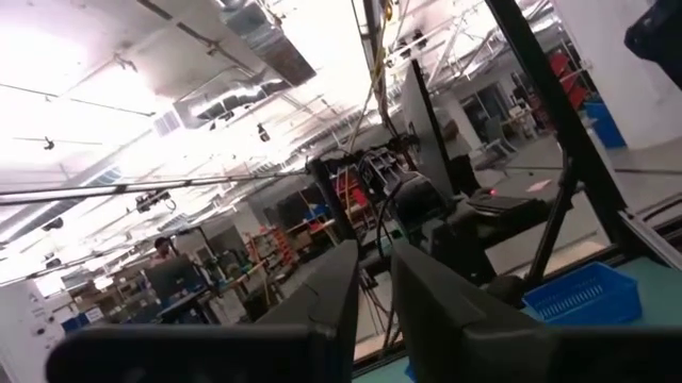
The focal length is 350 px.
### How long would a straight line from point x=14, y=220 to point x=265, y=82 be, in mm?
2817 millimetres.

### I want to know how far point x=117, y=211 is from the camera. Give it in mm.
4369 millimetres.

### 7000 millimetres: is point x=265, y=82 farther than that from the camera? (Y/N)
N.

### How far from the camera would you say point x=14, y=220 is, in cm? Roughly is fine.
331 centimetres.

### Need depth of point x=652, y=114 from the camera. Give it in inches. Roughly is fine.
128 inches.

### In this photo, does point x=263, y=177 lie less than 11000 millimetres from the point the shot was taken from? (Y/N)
Y.

